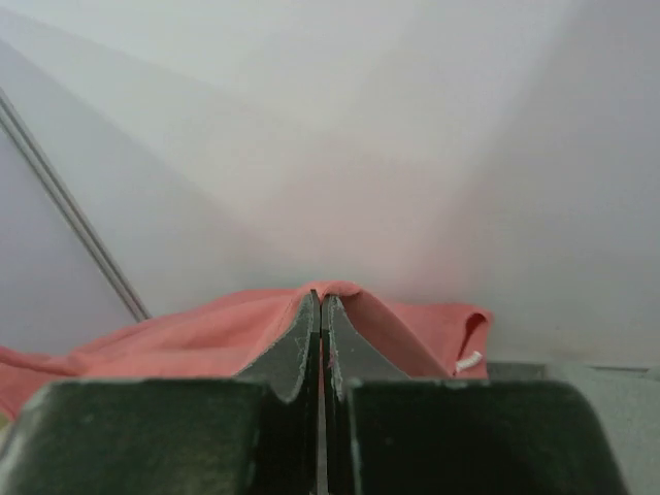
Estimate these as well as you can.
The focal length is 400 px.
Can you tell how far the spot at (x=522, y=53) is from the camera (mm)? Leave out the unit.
502

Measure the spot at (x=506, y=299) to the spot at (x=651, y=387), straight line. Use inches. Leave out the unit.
9

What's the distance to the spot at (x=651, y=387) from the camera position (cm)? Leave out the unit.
60

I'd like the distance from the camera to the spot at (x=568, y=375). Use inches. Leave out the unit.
25

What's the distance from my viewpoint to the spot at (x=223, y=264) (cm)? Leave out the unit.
88

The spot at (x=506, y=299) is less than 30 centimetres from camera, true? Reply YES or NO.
NO

